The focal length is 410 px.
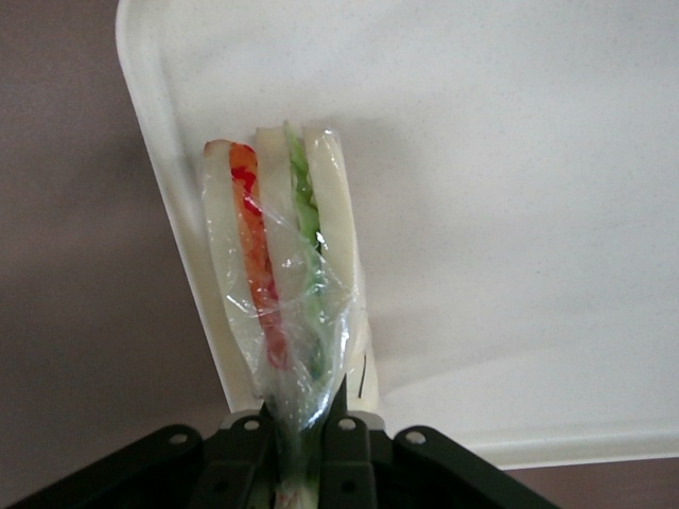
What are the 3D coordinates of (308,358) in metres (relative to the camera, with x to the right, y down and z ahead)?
(-0.011, 0.031, 0.127)

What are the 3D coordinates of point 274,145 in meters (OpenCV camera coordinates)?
(-0.026, -0.044, 0.158)

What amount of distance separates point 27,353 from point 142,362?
2.47 inches

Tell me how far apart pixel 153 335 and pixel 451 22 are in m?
0.202

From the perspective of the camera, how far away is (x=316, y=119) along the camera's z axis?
16.7cm

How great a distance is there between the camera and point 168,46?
6.08 inches

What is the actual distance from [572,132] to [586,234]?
4.9 cm

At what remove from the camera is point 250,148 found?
157 mm

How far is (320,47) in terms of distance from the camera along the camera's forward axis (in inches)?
6.14

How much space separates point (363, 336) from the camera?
14.6cm

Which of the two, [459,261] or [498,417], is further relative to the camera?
[498,417]

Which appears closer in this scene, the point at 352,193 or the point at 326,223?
the point at 326,223

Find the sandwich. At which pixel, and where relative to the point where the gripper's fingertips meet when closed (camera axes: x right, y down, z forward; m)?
(279, 286), offset (-0.009, -0.044, -0.028)

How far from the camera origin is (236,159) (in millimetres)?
153

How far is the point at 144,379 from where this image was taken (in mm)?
231

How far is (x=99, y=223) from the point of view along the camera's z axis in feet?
0.627

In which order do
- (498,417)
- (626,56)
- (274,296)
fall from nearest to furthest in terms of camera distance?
(274,296) < (626,56) < (498,417)

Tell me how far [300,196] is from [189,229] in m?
0.066
